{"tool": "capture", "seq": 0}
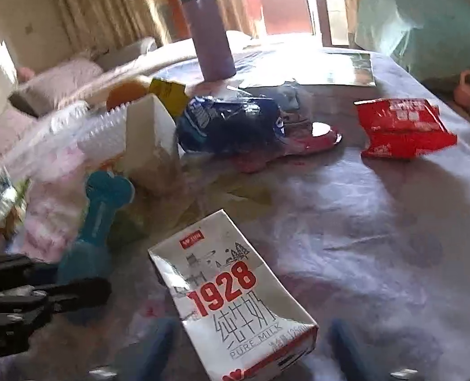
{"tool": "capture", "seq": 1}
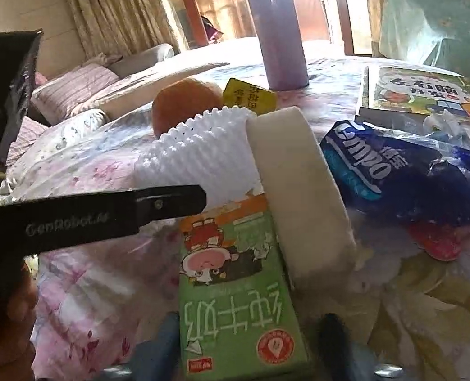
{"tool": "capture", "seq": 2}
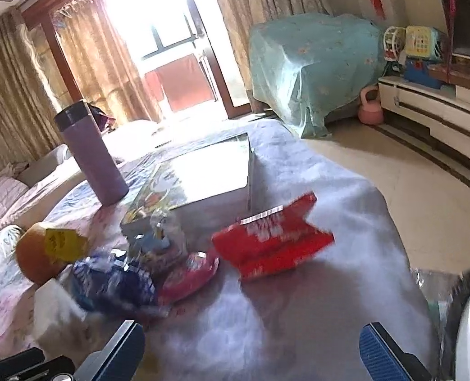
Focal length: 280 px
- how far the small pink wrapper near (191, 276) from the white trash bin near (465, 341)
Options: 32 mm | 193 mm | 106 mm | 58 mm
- 193 mm
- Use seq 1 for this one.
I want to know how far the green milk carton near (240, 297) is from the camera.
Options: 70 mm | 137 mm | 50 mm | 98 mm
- 98 mm
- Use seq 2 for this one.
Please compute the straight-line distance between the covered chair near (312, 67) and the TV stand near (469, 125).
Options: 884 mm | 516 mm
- 884 mm
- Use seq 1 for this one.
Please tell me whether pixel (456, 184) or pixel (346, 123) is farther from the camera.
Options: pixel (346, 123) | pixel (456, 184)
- pixel (346, 123)
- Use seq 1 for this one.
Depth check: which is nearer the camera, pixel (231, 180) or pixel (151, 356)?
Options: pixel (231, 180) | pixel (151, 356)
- pixel (151, 356)
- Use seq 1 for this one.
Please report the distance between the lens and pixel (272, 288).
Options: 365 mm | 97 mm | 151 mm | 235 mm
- 97 mm
